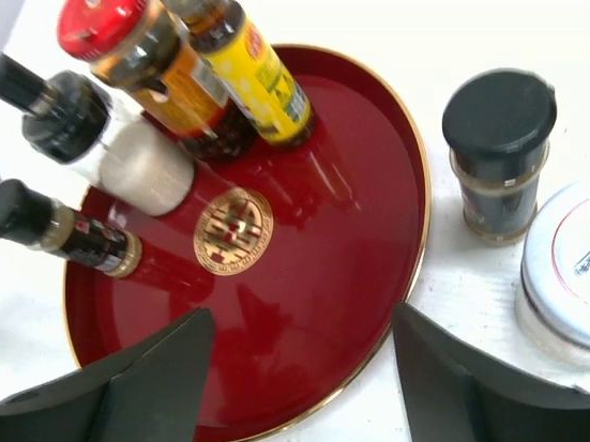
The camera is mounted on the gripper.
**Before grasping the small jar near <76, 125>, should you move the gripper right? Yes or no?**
No.

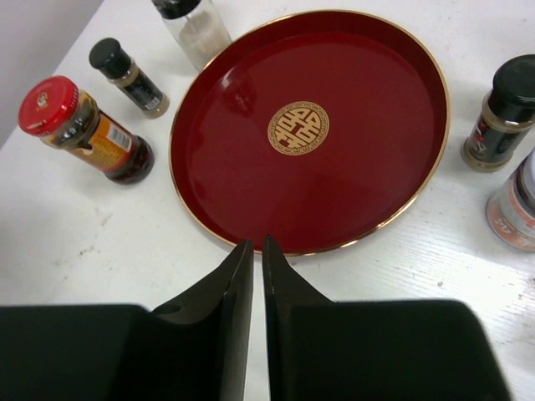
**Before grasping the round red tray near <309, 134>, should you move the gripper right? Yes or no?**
Yes.

